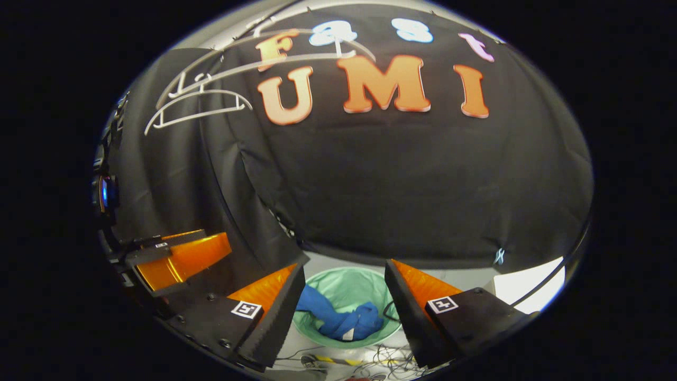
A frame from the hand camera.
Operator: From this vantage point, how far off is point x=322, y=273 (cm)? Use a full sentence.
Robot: Measured from the camera, point x=322, y=273 is 67.3 centimeters away.
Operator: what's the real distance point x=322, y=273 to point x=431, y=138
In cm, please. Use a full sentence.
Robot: The 3D distance between point x=322, y=273 and point x=431, y=138 comes to 83.6 centimeters.
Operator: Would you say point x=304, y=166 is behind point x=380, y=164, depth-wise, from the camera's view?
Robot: yes
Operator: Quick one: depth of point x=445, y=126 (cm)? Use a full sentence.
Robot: Point x=445, y=126 sits 58.3 centimeters from the camera.
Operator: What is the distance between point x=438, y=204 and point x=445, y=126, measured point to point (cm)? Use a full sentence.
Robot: The distance of point x=438, y=204 from point x=445, y=126 is about 45.6 centimeters.
